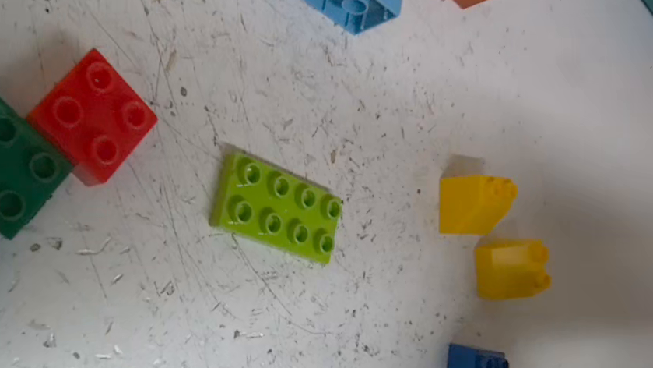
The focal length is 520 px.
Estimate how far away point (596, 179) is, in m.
0.43
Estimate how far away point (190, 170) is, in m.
0.22
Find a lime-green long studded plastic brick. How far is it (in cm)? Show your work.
Position in the image: (273, 207)
Edge pixels: (266, 243), (291, 174)
Apparent span = √((291 − 266)² + (243 − 174)²) = 73 px
Physical span ≈ 3.1 cm
Distance = focal length × physical span / apparent span = 520 × 3.1 / 73 = 22.1 cm
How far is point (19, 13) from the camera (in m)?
0.18
